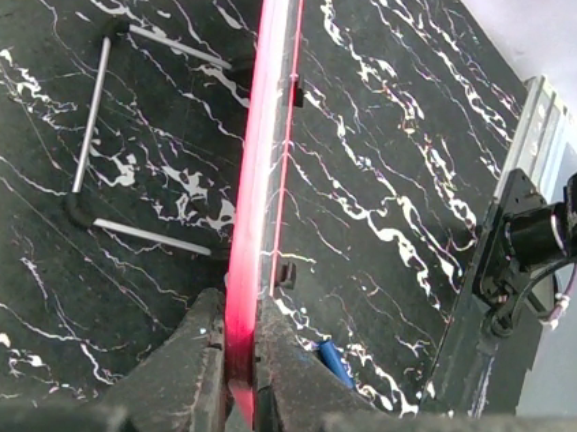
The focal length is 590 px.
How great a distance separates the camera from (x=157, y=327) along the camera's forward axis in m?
0.375

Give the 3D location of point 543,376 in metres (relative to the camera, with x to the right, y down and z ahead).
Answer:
(0.275, 0.175, 0.651)

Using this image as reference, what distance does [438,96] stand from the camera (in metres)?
0.668

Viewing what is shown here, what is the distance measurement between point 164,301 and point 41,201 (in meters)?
0.101

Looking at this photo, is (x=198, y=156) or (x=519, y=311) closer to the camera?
(x=198, y=156)

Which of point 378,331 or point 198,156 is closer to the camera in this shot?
point 198,156

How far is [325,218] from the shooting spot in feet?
1.642

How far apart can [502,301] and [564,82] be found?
1.220 feet

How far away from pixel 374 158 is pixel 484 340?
214mm

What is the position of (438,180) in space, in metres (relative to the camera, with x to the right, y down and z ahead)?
(0.153, -0.036, 0.620)

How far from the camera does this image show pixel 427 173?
0.613 m

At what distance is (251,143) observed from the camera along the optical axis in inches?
4.92

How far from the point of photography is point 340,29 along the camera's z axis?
58.7 cm

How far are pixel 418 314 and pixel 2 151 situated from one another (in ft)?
1.229

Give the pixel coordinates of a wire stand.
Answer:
(92, 117)

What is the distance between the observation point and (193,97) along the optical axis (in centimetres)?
44.7

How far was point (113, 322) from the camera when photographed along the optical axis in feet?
1.175

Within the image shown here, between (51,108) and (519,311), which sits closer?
(51,108)
